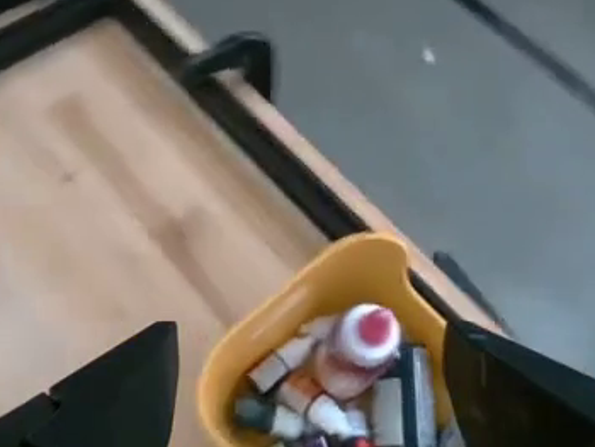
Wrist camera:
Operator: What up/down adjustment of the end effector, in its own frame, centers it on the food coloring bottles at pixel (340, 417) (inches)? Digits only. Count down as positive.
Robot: 5.6
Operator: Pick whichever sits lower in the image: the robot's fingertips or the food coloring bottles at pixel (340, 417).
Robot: the food coloring bottles at pixel (340, 417)
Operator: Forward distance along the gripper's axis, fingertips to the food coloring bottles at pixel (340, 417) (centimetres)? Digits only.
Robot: 16.2
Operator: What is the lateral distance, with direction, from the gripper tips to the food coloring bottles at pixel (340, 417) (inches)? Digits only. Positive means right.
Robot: 1.2
